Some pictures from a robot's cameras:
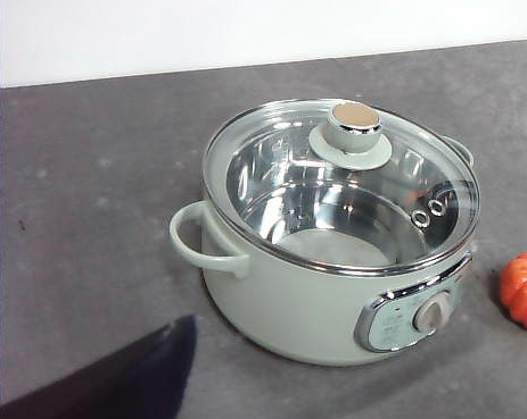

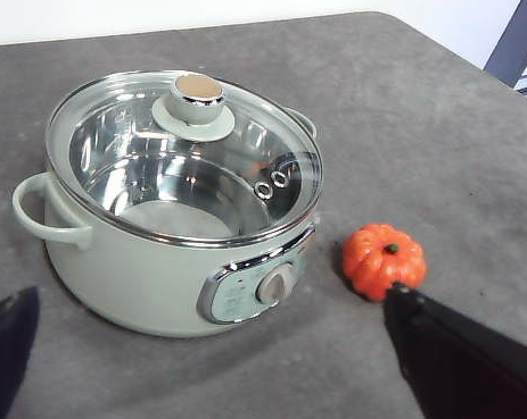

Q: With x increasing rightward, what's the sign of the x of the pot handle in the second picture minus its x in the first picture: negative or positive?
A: negative
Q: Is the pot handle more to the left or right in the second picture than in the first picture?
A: left
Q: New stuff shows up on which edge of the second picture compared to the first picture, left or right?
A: right
